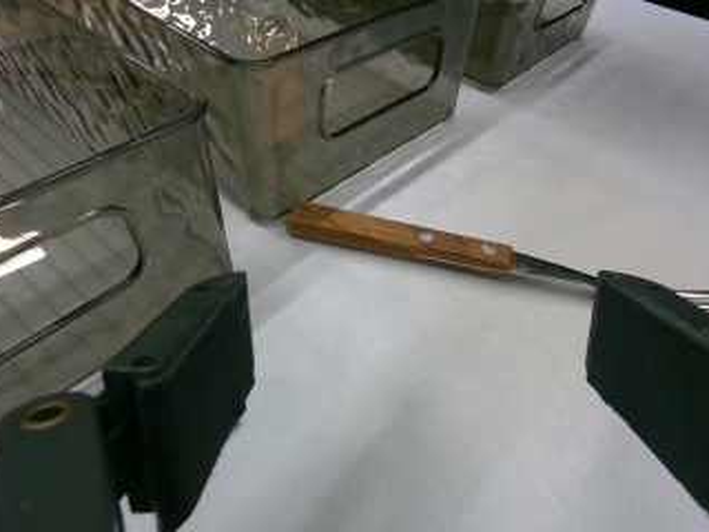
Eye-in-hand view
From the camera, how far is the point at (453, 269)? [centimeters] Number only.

21.0

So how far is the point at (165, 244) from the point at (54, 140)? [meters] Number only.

0.142

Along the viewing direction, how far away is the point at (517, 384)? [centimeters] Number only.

17.3

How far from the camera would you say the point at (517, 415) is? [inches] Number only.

6.5

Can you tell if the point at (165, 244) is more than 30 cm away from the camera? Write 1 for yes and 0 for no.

0

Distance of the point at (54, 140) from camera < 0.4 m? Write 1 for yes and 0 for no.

1

